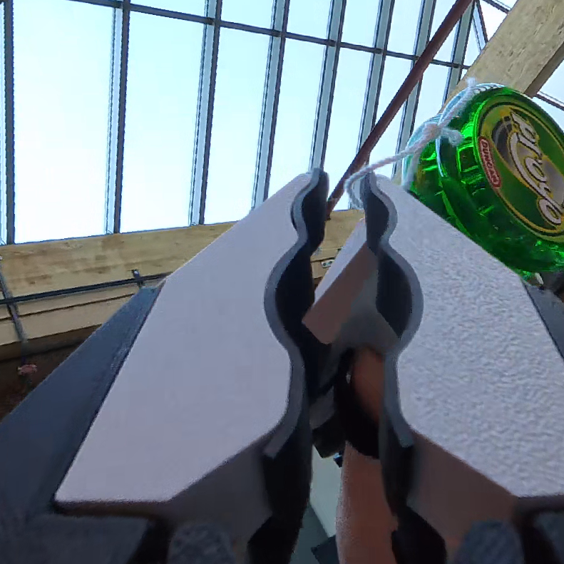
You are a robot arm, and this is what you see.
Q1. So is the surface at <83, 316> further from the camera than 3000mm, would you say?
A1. Yes.

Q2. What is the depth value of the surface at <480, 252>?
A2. About 99mm.

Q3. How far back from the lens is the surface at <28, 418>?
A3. About 81mm.

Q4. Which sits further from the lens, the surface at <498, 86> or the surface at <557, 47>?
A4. The surface at <557, 47>.

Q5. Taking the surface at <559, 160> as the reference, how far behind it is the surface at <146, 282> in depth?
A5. About 4778mm.

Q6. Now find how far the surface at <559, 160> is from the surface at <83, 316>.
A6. About 4654mm.

